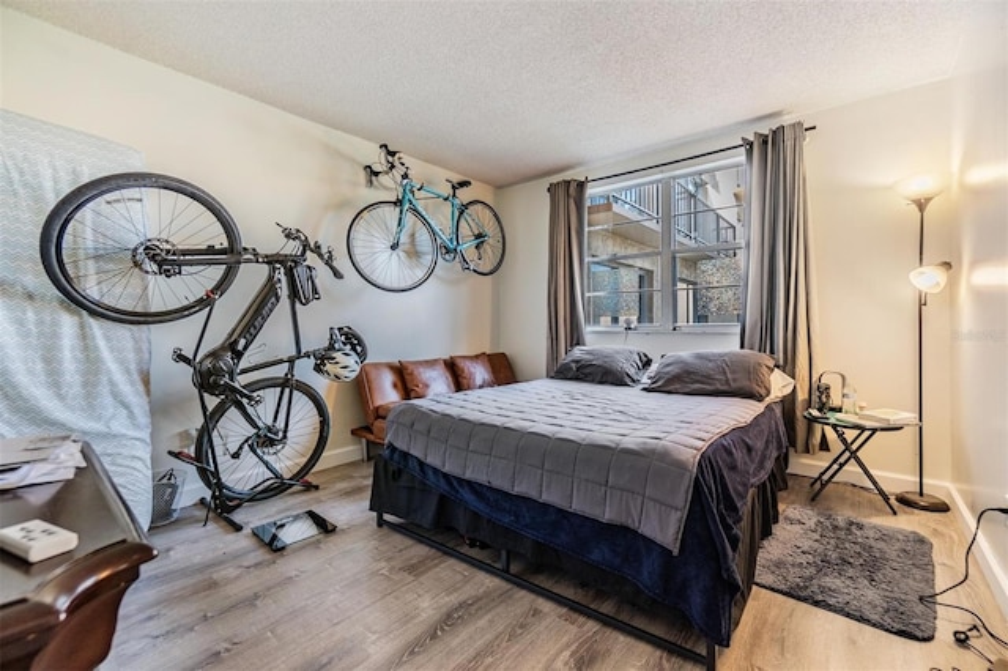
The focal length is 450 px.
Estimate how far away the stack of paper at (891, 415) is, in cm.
264.6
